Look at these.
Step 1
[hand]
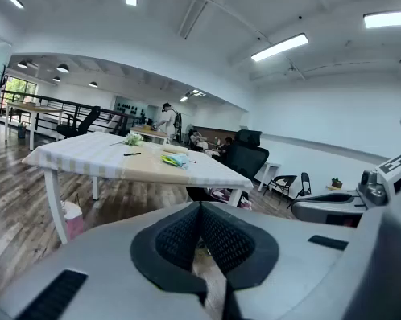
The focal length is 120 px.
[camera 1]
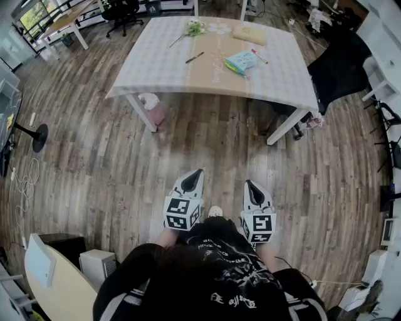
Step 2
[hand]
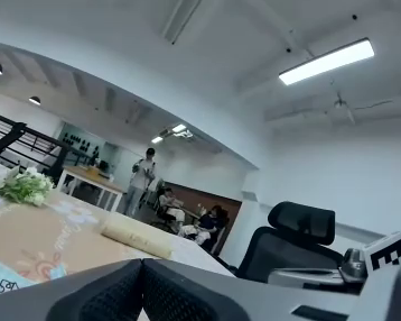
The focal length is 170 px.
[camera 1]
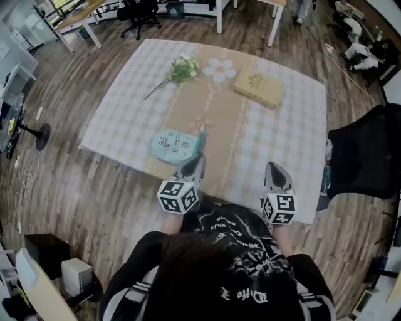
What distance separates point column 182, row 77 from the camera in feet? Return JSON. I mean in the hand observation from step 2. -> {"estimate_ft": 10.0}
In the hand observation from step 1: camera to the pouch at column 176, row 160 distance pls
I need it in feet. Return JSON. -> {"estimate_ft": 2.3}
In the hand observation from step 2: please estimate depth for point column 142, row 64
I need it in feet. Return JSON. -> {"estimate_ft": 8.7}
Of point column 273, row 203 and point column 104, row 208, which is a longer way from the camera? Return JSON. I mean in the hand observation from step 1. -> {"estimate": "point column 273, row 203"}
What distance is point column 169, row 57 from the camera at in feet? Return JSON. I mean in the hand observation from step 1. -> {"estimate_ft": 8.1}
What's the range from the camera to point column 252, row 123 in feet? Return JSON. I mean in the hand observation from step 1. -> {"estimate_ft": 12.6}
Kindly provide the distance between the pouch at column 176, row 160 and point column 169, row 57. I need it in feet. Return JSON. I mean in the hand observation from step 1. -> {"estimate_ft": 10.7}
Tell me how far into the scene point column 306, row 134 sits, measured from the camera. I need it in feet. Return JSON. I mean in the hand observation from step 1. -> {"estimate_ft": 7.8}
